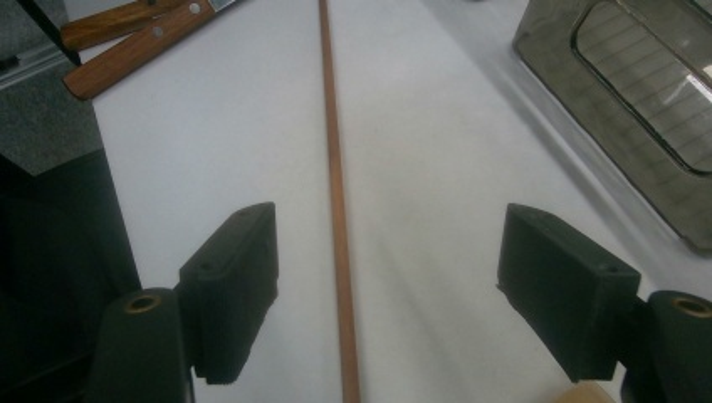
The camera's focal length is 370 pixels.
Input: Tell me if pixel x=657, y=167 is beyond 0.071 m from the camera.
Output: Yes
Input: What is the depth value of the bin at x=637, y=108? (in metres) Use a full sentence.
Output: From the viewpoint of this photo, the bin at x=637, y=108 is 0.158 m away.
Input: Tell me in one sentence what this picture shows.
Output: My two dark gripper fingers are over a white surface with a thin brown strip running along it, wooden-handled utensils at the top left and a see-through grey container at the top right.
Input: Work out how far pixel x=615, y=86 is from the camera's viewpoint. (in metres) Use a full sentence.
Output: Measured from the camera, pixel x=615, y=86 is 0.162 m away.
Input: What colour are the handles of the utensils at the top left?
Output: Brown
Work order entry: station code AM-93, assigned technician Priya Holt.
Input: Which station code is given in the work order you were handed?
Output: AM-93
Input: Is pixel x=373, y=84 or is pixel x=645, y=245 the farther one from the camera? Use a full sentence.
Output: From the camera's viewpoint, the farther of pixel x=373, y=84 and pixel x=645, y=245 is pixel x=373, y=84.
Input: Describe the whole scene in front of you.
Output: I'm looking down at a white surface with a long, thin brown strip running along it between my dark gripper fingers. At the top left are utensils with wooden handles, and at the top right is a see-through grey container with ridges. Grey floor and something black can be seen past the surface on the left.
